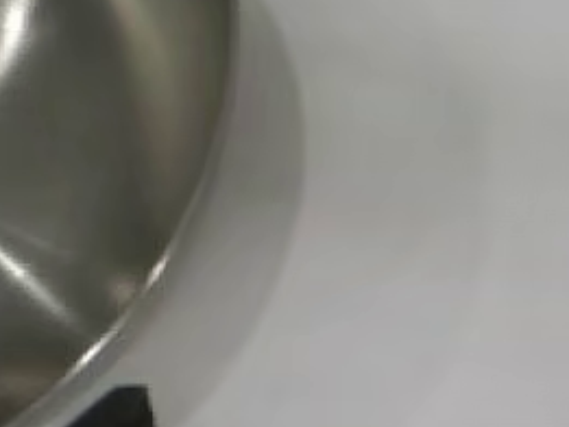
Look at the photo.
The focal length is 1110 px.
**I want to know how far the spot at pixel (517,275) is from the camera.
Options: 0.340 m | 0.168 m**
0.340 m

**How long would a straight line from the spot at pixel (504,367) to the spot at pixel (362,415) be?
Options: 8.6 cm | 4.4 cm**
4.4 cm

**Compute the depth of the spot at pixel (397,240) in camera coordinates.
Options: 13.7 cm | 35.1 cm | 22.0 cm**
35.1 cm

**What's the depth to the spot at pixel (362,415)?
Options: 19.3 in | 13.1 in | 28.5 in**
13.1 in

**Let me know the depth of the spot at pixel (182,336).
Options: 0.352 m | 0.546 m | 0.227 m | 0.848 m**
0.352 m

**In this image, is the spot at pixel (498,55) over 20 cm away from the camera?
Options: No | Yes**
Yes

